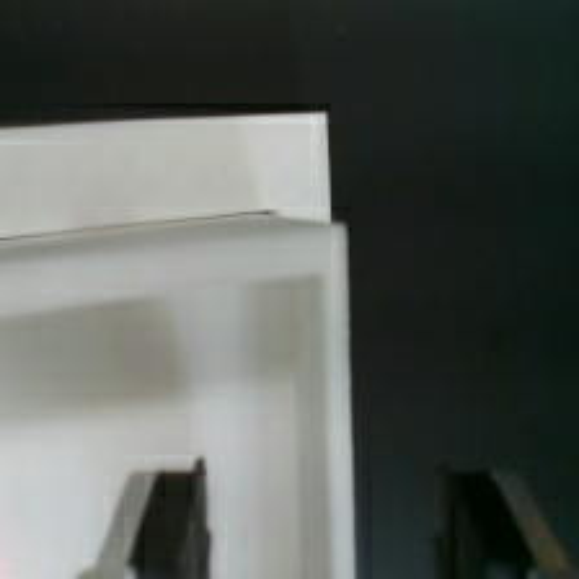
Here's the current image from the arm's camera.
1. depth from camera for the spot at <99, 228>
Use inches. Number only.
5.6
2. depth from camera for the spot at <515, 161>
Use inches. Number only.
8.3
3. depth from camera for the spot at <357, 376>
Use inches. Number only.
7.8
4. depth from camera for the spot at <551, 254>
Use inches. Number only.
8.6
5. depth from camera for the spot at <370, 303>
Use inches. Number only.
7.8
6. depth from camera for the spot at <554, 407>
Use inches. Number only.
8.8
